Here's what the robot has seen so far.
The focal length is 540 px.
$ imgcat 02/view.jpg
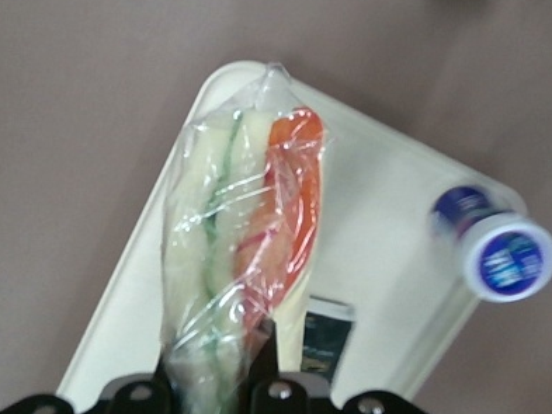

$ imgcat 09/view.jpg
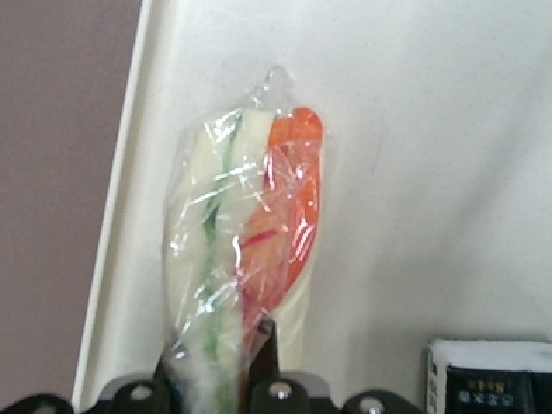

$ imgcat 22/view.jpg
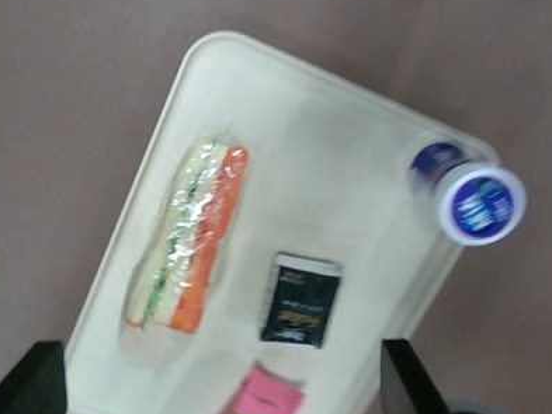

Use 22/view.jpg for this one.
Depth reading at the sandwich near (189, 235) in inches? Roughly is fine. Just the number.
15

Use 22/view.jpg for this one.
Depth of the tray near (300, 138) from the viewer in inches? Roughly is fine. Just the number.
17

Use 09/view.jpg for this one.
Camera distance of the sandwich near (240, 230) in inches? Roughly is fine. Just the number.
6

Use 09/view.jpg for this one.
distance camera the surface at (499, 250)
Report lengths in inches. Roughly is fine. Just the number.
8

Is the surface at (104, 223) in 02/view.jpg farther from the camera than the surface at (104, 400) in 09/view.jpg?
yes

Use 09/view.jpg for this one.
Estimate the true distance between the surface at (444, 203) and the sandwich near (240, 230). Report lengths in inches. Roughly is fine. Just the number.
3

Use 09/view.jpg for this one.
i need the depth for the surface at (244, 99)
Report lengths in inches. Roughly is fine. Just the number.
8

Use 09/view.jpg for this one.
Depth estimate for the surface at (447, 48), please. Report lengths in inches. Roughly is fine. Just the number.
7

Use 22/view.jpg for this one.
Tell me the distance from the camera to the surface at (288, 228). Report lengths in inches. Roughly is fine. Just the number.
18

